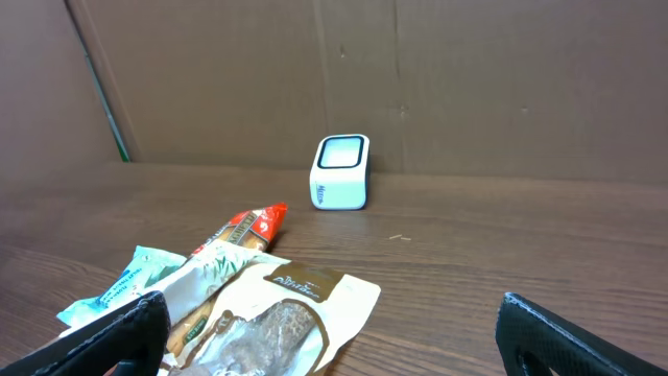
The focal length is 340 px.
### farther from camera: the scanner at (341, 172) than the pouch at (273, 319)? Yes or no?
Yes.

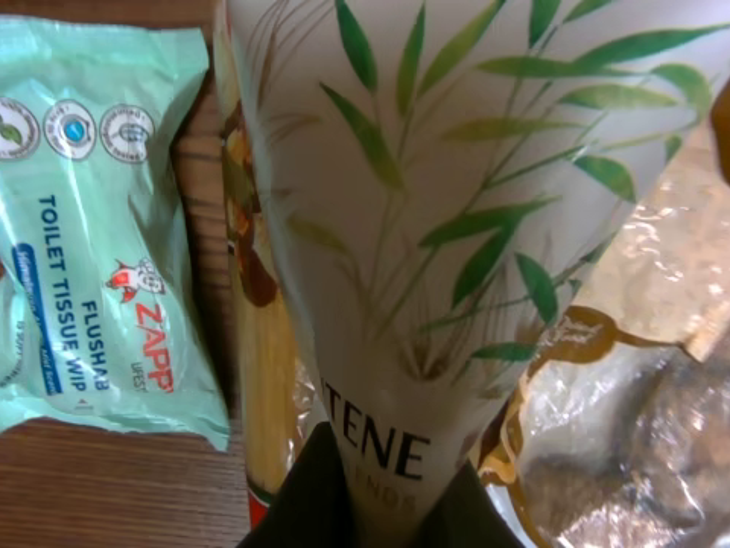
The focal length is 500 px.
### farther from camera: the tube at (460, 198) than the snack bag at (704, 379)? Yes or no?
No.

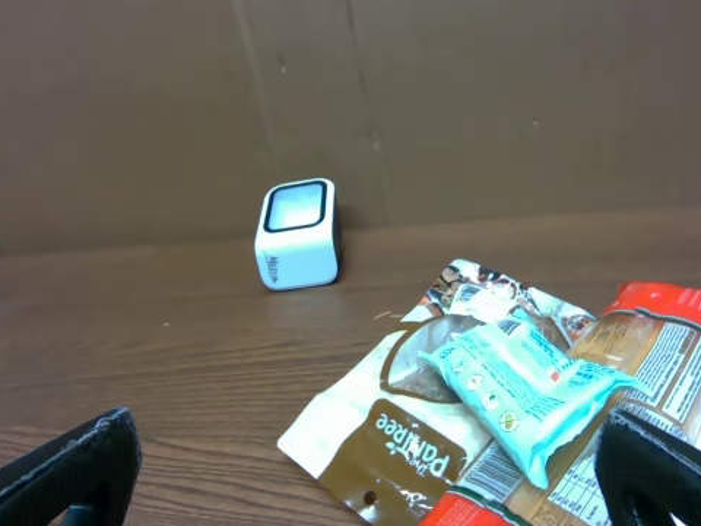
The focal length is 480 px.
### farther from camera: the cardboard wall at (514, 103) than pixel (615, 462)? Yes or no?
Yes.

